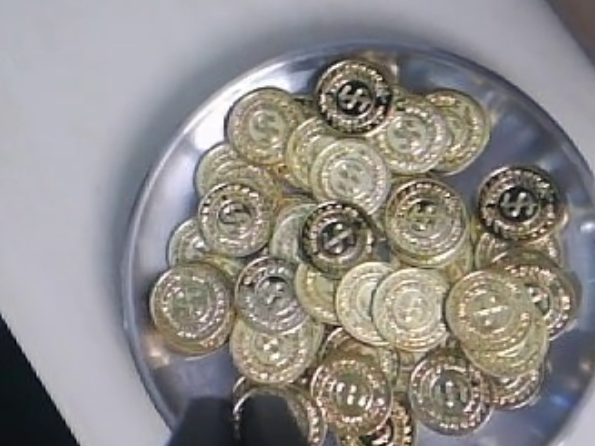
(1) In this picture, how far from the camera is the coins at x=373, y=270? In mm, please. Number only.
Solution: 378
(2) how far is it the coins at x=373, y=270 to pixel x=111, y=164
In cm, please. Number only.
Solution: 12.8
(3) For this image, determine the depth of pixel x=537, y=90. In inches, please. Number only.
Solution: 15.6
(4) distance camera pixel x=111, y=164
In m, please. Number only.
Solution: 0.405
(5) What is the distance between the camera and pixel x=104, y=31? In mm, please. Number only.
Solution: 413
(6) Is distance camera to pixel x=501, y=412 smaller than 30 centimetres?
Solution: No
